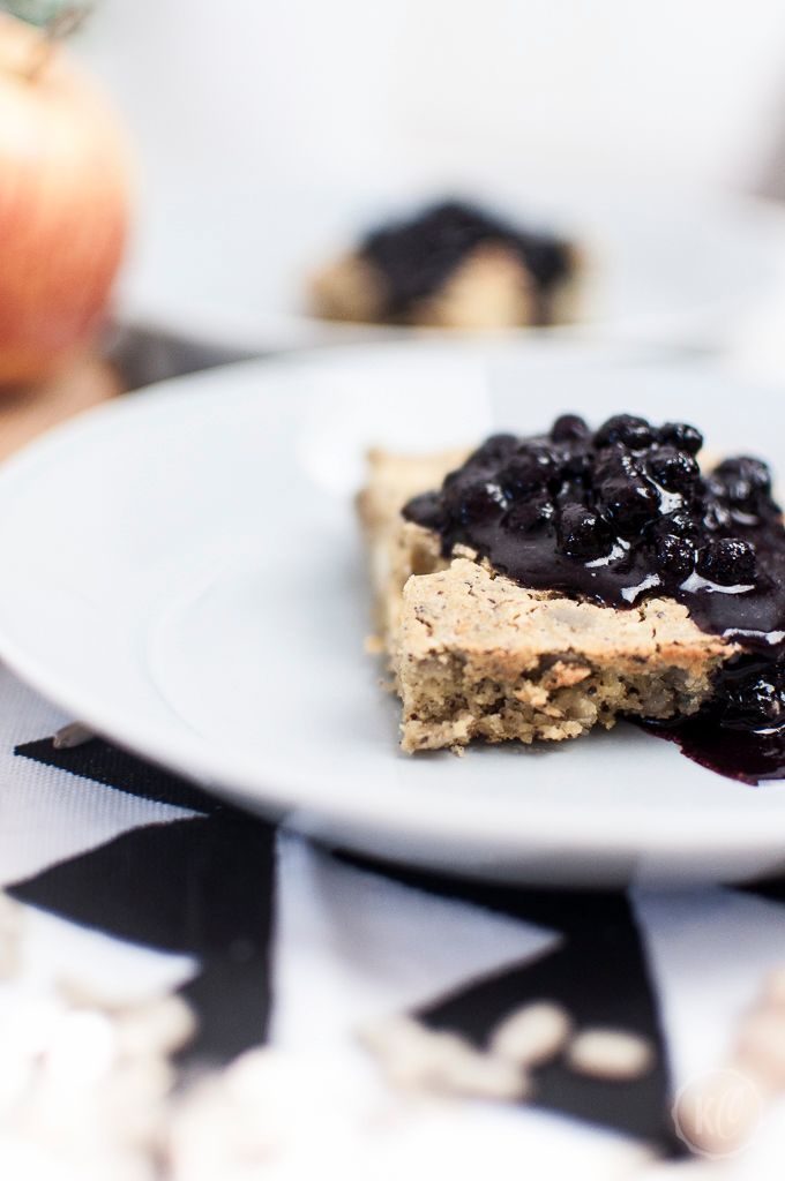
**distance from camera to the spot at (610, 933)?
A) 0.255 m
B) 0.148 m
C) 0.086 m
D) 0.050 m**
A)

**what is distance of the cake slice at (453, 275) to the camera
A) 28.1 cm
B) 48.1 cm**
B)

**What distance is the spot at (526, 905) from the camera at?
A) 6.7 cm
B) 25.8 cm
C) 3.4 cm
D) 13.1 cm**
B)

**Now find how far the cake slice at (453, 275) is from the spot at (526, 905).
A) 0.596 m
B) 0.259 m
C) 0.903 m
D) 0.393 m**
B)

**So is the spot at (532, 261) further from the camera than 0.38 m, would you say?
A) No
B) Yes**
B)

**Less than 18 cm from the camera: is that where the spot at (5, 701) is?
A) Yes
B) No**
B)

